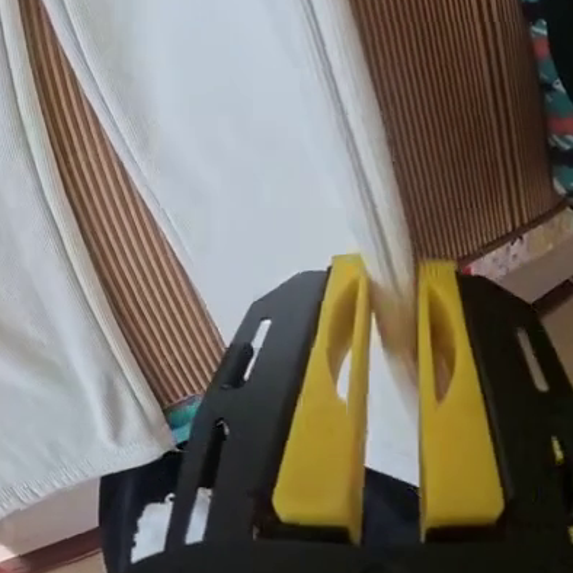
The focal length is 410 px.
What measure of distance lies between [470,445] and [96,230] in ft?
0.97

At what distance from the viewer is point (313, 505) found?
0.07 metres

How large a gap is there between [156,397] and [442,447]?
31.9cm

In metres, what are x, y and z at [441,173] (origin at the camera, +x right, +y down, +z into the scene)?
(0.147, -0.110, 0.366)

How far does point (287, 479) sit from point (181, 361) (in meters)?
0.29

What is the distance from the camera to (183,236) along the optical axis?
0.30m

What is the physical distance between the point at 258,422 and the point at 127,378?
278mm

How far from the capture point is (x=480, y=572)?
44 millimetres

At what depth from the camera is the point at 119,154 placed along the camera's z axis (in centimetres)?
27.5

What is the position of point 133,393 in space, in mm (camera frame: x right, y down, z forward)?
(-128, 86, 328)

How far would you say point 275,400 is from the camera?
0.08m

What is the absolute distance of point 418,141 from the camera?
0.34 meters

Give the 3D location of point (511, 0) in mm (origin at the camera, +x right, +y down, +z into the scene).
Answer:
(207, -290, 304)

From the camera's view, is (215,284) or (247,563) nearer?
(247,563)

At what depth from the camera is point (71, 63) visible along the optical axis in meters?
0.24

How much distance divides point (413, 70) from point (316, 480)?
349mm

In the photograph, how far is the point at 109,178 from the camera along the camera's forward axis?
0.927 feet

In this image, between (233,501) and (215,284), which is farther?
(215,284)

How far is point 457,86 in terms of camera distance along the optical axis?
1.093 ft
